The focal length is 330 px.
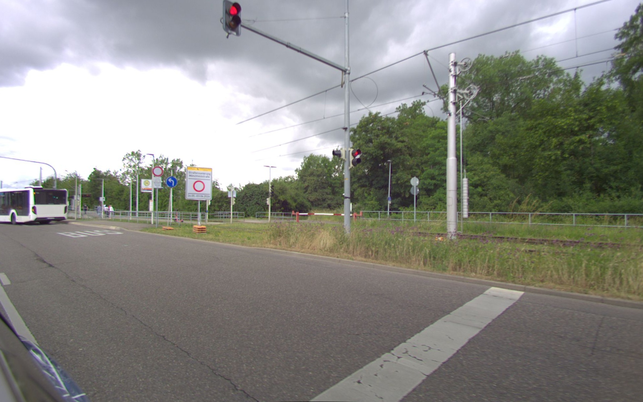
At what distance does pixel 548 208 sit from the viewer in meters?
23.2

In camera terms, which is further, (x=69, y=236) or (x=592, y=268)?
(x=69, y=236)

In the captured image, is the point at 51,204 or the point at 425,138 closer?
the point at 51,204

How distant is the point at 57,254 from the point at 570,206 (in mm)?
27551

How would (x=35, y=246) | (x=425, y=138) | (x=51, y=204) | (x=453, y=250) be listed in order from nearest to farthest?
1. (x=453, y=250)
2. (x=35, y=246)
3. (x=51, y=204)
4. (x=425, y=138)

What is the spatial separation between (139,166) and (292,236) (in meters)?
66.9

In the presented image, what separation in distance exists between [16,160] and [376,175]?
118 feet

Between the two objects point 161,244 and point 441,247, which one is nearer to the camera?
point 441,247

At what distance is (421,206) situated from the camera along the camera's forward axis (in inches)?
1266

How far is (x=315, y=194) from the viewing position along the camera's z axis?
2440 inches

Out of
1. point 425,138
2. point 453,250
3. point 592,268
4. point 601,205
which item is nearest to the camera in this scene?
point 592,268

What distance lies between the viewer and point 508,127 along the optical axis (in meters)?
32.9

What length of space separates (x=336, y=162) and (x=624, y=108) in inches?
2021

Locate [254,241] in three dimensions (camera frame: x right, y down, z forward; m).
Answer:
(-2.34, 1.52, 12.57)

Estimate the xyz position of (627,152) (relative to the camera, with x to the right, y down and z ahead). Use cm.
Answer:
(2126, -313, 2287)

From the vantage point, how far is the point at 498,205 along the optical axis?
25.4 metres

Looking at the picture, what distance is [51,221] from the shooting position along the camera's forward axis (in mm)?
27402

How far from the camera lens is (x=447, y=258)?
24.9 feet

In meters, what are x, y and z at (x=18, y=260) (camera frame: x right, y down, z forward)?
(-8.08, 1.59, 9.06)

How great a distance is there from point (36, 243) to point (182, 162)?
5229cm

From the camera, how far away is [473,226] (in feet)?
61.8

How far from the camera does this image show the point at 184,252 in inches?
398

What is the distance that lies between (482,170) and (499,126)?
10403 mm
